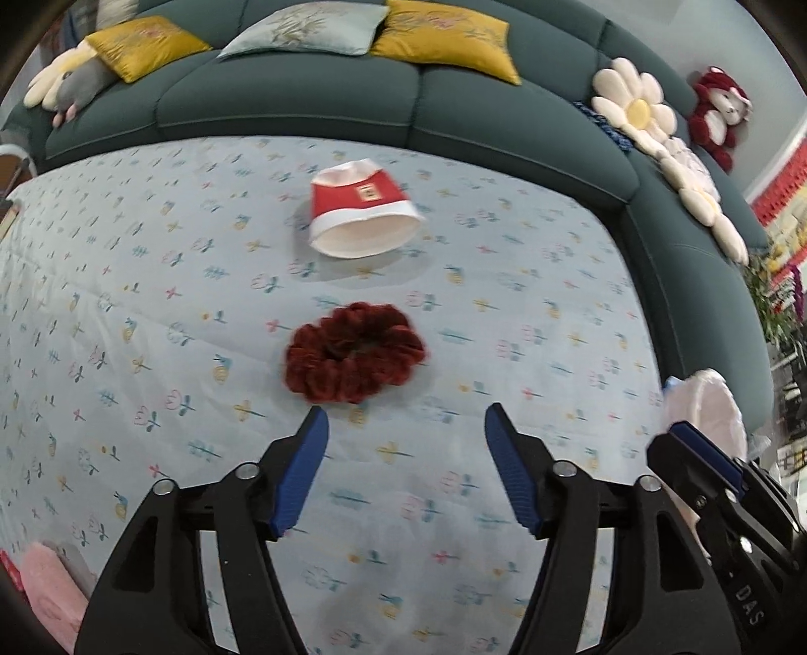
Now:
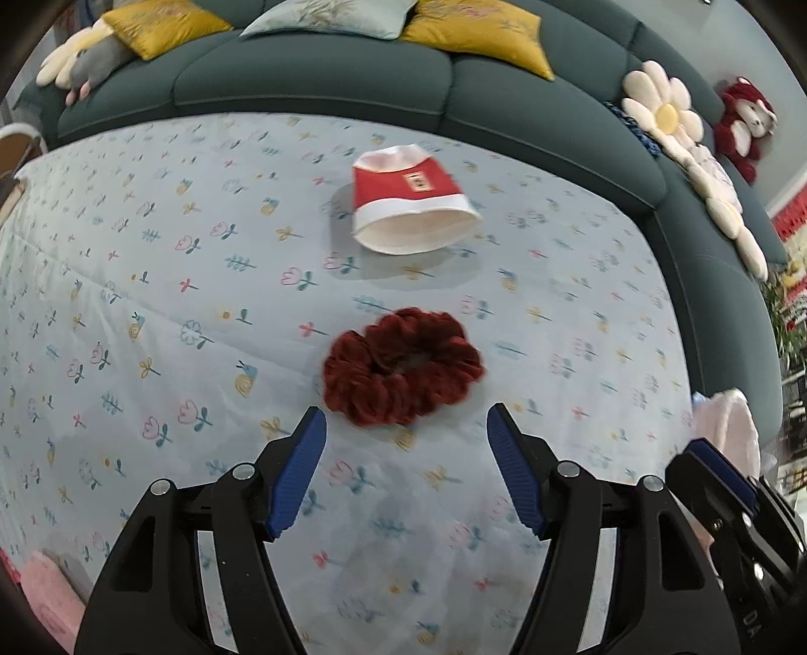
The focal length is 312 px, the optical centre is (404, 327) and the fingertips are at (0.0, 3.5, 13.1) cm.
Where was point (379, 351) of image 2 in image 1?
[330, 339]
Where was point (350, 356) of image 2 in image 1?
[305, 344]
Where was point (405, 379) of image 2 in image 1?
[354, 362]
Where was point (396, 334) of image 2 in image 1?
[343, 324]
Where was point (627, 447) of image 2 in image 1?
[585, 426]
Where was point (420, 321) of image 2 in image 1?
[367, 313]
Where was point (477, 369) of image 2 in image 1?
[420, 352]
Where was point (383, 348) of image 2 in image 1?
[334, 336]
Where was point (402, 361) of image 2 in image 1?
[351, 347]
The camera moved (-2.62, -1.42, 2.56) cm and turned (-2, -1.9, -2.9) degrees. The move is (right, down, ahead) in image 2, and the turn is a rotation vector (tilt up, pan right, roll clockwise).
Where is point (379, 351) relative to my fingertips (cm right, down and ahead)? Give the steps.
Match in image 1: (330, 339)
Lens distortion: small
With the camera's turn undone = (330, 339) rotated by (2, 1.9, 2.9) degrees = (341, 325)
Disparity in x = 341 - 379 = -38 px
Pixels from centre = 341 - 404 = -63 px
Depth = (focal length * move right - pixels from centre * move ahead) / disparity = (312 * (-2.62) - (-63) * 2.56) / (-38) = (-817.44 - (-161.28)) / (-38) = -656.16 / (-38) = 17.3 cm
Right of the camera = (x - centre x) * depth / focal length = (379 - 404) * 17.3 / 312 = -1.4 cm
Down from the camera = (y - centre y) * depth / focal length = (351 - 327) * 17.3 / 312 = 1.3 cm
Offset = (right, down, depth) - fingertips = (-1.4, 1.3, 17.3) - (0.0, 3.5, 13.1) = (-1.4, -2.2, 4.2) cm
Between the fingers? no
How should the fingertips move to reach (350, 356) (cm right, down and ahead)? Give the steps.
Match in image 1: (305, 344)
Lens distortion: too large to triangulate
Depth by eye ≈ 16.0 cm
Right of the camera = (x - centre x) * depth / focal length = (350 - 404) * 16.0 / 312 = -2.8 cm
Down from the camera = (y - centre y) * depth / focal length = (356 - 327) * 16.0 / 312 = 1.5 cm
Offset = (right, down, depth) - fingertips = (-2.8, 1.5, 16.0) - (0.0, 3.5, 13.1) = (-2.8, -2.0, 2.9) cm
Between the fingers? no
